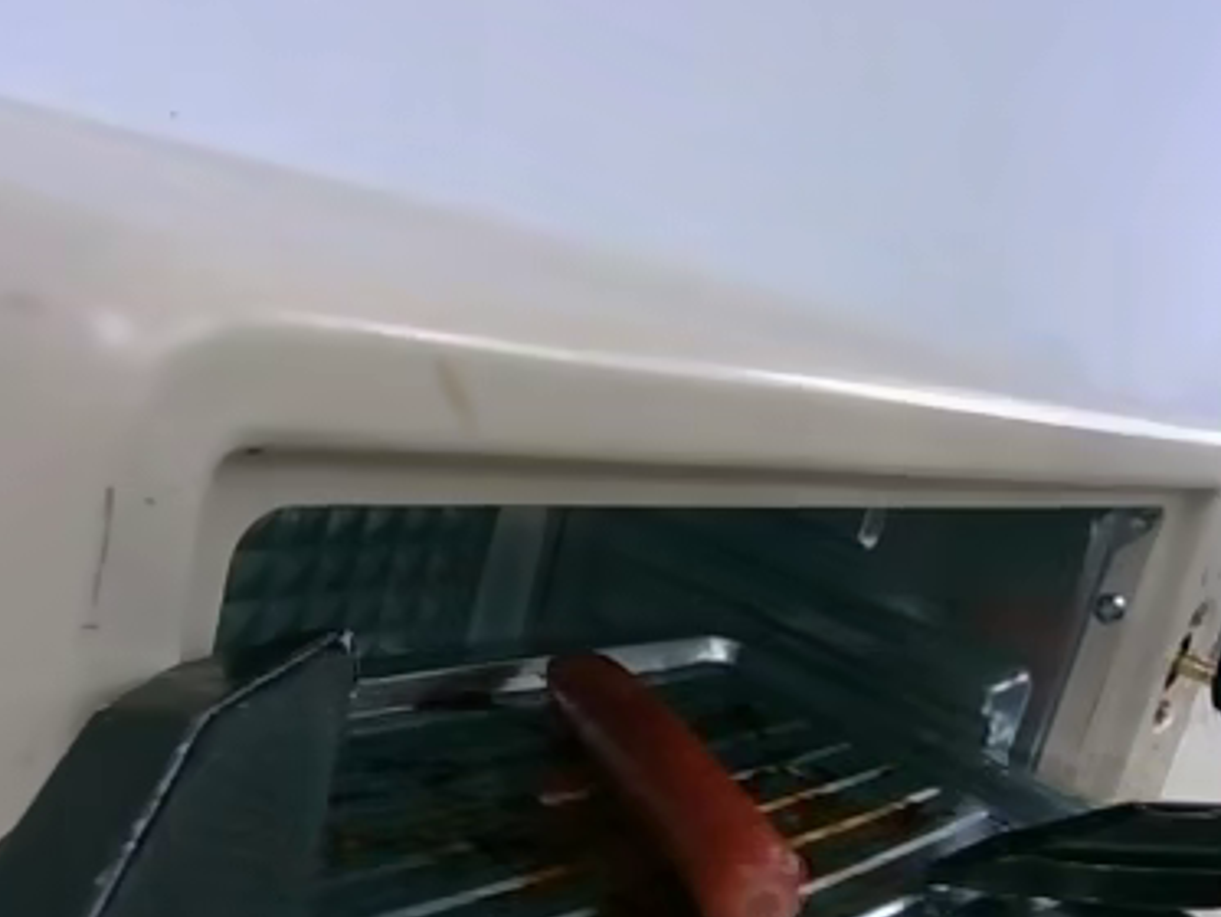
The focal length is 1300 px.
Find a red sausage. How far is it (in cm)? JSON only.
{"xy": [728, 849], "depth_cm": 23.1}
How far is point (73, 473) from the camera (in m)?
0.088
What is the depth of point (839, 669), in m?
0.370
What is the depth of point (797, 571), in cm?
38.0
